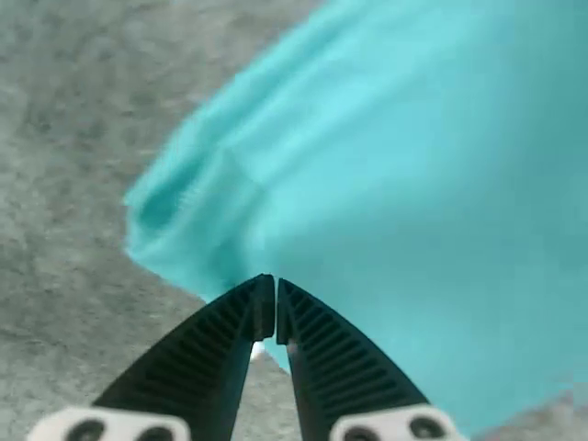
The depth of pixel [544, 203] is 14 cm.
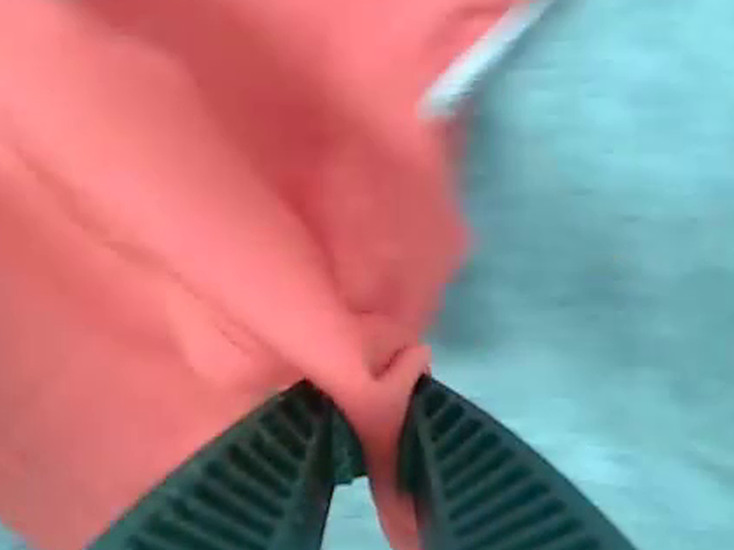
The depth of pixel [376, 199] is 18 cm.
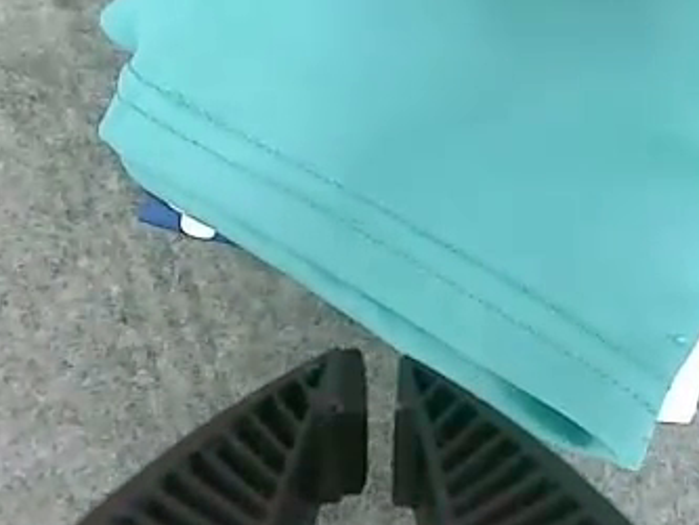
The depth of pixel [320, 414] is 12 cm.
